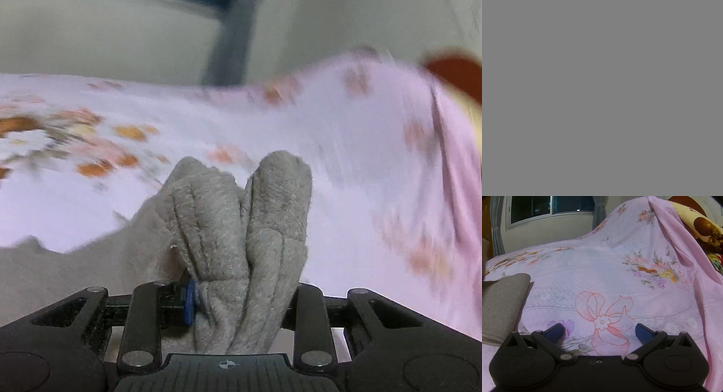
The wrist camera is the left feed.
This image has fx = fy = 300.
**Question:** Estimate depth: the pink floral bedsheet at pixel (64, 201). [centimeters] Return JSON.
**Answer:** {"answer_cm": 35.8}

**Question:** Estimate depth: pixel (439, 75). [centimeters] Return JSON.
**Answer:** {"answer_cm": 102.0}

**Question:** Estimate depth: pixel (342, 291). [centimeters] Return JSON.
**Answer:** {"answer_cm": 37.6}

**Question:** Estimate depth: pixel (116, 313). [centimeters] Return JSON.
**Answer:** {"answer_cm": 8.9}

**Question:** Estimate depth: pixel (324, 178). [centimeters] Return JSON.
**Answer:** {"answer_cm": 70.4}

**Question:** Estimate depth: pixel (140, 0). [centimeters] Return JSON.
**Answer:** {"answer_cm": 153.1}

